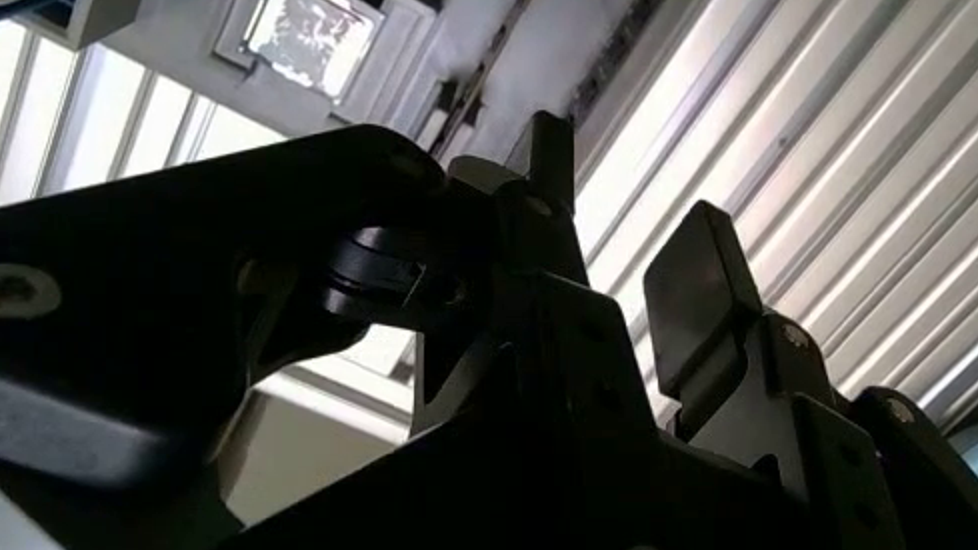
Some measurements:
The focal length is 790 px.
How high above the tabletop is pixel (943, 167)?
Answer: 0.0cm
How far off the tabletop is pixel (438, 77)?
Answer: 0.0cm
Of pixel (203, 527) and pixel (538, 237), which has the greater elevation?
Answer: Pixel (203, 527)
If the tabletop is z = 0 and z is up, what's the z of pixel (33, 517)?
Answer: 23.1cm
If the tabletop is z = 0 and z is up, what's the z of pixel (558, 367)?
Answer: 21.0cm
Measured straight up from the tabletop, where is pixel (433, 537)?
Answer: 22.8cm
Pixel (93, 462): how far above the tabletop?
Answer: 22.7cm
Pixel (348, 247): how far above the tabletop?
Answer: 18.4cm
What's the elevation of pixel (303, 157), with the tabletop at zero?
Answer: 17.9cm
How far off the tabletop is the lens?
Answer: 27.4cm
